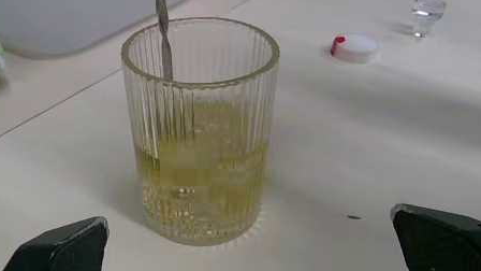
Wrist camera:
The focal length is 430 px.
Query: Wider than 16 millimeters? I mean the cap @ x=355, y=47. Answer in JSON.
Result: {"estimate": true}
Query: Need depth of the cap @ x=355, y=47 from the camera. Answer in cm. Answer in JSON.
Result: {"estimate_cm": 37.2}
